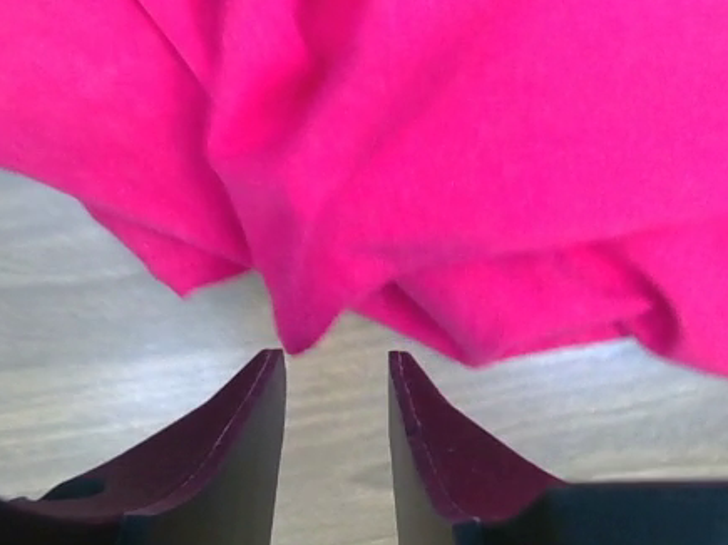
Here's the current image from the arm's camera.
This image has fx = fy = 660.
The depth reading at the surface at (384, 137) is 17 cm.
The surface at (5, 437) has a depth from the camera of 21 cm.
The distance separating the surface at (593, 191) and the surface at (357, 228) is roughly 6 cm.
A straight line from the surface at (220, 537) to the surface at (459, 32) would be 13 cm long.
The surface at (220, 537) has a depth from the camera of 8 cm.
